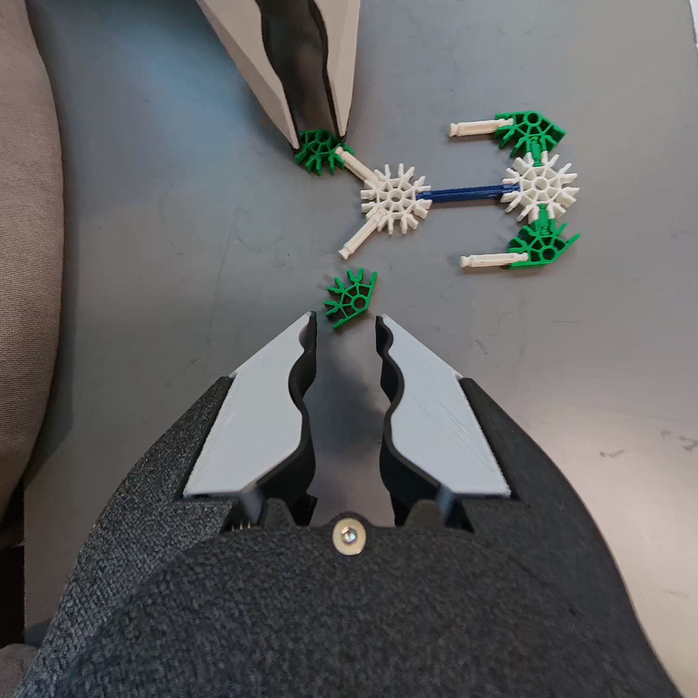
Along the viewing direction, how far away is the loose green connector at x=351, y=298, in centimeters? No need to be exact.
16
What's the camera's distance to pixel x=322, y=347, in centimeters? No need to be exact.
16
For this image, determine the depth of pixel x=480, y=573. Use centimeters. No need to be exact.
5
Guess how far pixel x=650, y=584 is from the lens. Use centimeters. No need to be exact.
14
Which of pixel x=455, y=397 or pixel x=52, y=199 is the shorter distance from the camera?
pixel x=455, y=397
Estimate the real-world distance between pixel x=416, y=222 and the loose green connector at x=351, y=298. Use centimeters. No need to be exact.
5
